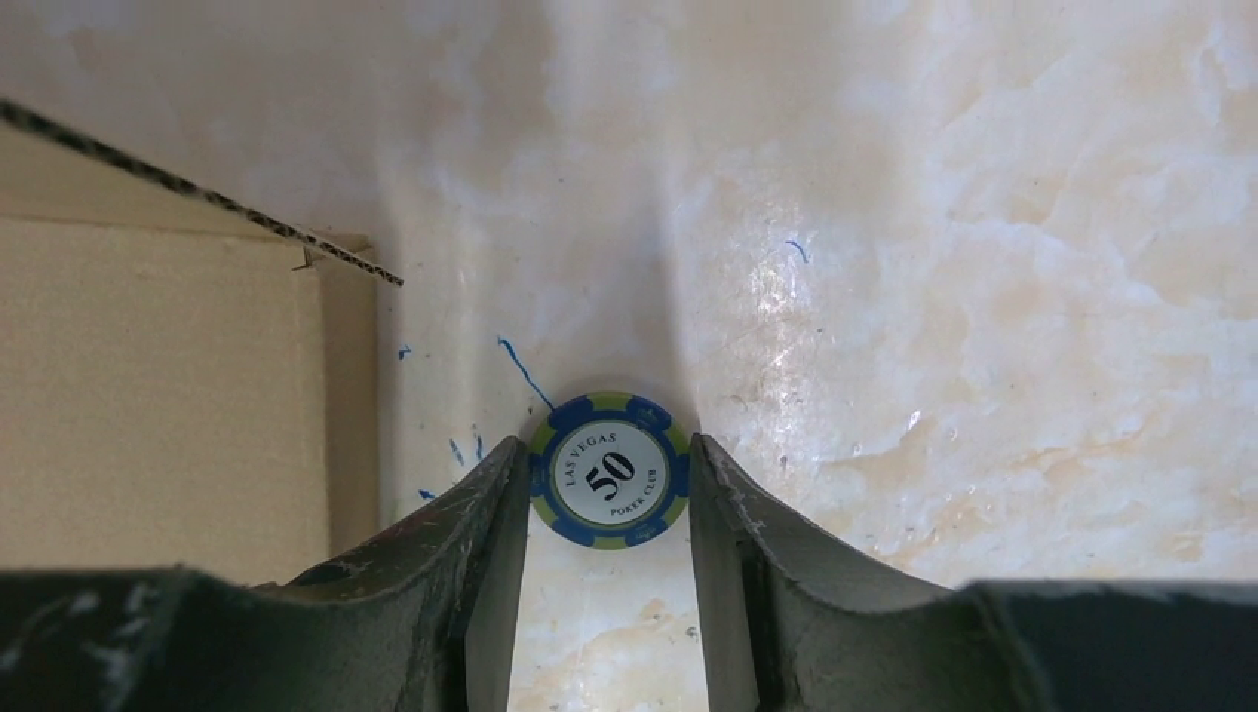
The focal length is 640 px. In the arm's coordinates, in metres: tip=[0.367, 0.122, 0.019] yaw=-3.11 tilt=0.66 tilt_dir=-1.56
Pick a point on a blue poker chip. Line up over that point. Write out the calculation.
Blue poker chip: at (608, 448)
Where the gripper would land: (612, 448)
Gap right in the image ≈ -0.001 m
Gap up in the image ≈ 0.000 m
Image right, in the arm's axes = (cos(yaw), sin(yaw)) = (cos(-3.11), sin(-3.11)) = (-1.000, -0.032)
Image up, in the arm's axes = (-sin(yaw), cos(yaw)) = (0.032, -1.000)
Move = gap right * image right + gap up * image up = -0.001 * (-1.000, -0.032) + 0.000 * (0.032, -1.000) = (0.001, 0.000) m
New position = tip + move = (0.367, 0.122) + (0.001, 0.000) = (0.368, 0.122) m
Distance to move = sqrt(0.001^2 + 0.000^2) = 0.001 m
Lined up to begin with (within 0.02 m)? 0.001 < 0.02, so yes
